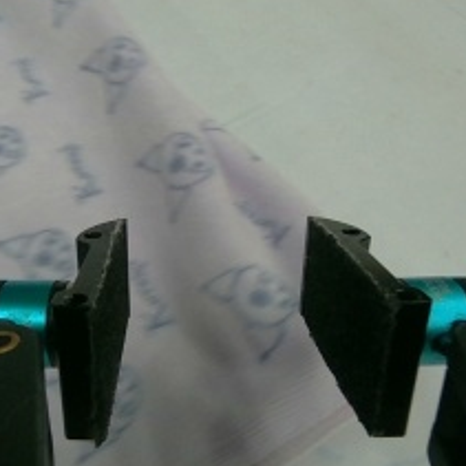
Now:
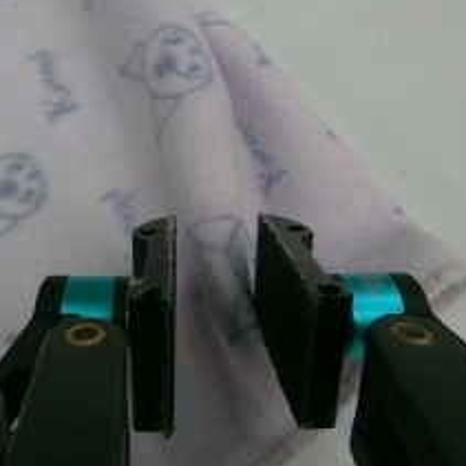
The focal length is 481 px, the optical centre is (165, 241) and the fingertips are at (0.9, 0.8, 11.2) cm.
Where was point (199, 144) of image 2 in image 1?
[208, 222]
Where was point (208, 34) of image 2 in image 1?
[209, 137]
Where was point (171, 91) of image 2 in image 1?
[183, 183]
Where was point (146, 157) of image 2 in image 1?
[162, 233]
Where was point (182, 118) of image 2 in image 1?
[193, 204]
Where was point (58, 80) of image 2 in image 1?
[84, 169]
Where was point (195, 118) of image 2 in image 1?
[203, 202]
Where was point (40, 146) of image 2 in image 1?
[69, 223]
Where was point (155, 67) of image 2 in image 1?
[170, 165]
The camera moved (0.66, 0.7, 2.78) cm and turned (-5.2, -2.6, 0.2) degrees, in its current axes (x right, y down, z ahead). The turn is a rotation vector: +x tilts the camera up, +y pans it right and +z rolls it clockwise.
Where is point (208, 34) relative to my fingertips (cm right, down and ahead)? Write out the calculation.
In image 1: (209, 137)
Lens distortion: small
With the camera's turn undone = (209, 137) rotated by (5.2, 2.6, -0.2) degrees = (232, 89)
Disparity in y = 89 − 34 = 55 px
Pixels from centre = 89 − 241 = -152 px
Depth = (focal length × move down − pixels from centre × move ahead) / disparity = (481 × 0.7 − (-152) × 2.78) / 55 = (336.7 − (-422.56)) / 55 = 759.26 / 55 = 13.8 cm
Right of the camera = (x − centre x) × depth / focal length = (208 − 165) × 13.8 / 481 = 1.2 cm
Down from the camera = (y − centre y) × depth / focal length = (34 − 241) × 13.8 / 481 = -5.9 cm
Offset = (right, down, depth) − fingertips = (1.2, -5.9, 13.8) − (0.9, 0.8, 11.2) = (0.3, -6.7, 2.6) cm
Between the fingers? no
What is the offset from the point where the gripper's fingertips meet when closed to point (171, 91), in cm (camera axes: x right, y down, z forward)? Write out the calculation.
In image 1: (183, 183)
Lens distortion: small
With the camera's turn undone = (183, 183) rotated by (5.2, 2.6, -0.2) degrees = (205, 138)
Disparity in y = 138 − 91 = 47 px
Pixels from centre = 138 − 241 = -103 px
Depth = (focal length × move down − pixels from centre × move ahead) / disparity = (481 × 0.7 − (-103) × 2.78) / 47 = (336.7 − (-286.34)) / 47 = 623.04 / 47 = 13.3 cm
Right of the camera = (x − centre x) × depth / focal length = (171 − 165) × 13.3 / 481 = 0.2 cm
Down from the camera = (y − centre y) × depth / focal length = (91 − 241) × 13.3 / 481 = -4.1 cm
Offset = (right, down, depth) − fingertips = (0.2, -4.1, 13.3) − (0.9, 0.8, 11.2) = (-0.7, -4.9, 2.1) cm
Between the fingers? no
